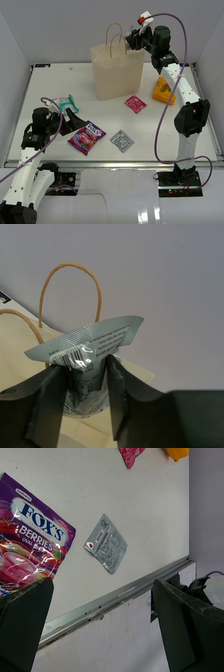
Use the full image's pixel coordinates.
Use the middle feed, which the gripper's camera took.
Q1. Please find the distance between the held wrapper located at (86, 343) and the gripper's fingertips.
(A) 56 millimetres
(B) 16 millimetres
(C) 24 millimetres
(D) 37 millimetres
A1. D

